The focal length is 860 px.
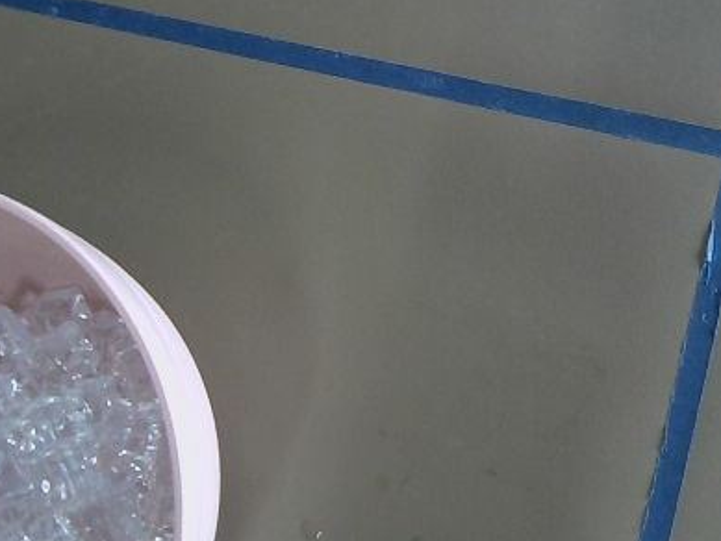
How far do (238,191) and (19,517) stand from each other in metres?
0.139

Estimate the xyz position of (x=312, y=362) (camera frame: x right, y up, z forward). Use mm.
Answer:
(-18, -36, 341)

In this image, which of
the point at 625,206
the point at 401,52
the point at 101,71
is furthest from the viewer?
the point at 101,71

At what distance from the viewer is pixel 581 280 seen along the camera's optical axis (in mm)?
317

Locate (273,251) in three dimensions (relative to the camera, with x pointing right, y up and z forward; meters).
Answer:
(-0.034, 0.008, 0.348)

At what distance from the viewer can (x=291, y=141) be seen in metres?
0.348

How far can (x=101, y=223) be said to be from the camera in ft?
1.206

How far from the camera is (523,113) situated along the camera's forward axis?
12.82 inches

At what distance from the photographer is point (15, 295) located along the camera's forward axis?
1.136ft

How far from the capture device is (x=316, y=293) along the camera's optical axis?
343 mm

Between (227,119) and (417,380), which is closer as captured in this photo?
(417,380)

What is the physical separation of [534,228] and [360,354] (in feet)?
0.273

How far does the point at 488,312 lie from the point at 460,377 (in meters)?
0.027

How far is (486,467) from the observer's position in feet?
1.059

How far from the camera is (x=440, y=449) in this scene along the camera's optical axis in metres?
0.327

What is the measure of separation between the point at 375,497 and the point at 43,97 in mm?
217

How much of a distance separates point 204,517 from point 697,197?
203mm

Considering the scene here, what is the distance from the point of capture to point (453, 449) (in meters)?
0.326

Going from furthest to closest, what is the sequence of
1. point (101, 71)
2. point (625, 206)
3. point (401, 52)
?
point (101, 71), point (401, 52), point (625, 206)

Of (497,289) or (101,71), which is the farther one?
(101,71)

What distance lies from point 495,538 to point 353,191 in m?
0.142

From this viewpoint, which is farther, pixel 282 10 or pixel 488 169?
pixel 282 10

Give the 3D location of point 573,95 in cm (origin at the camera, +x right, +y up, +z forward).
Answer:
(8.2, 6.8, 32.1)
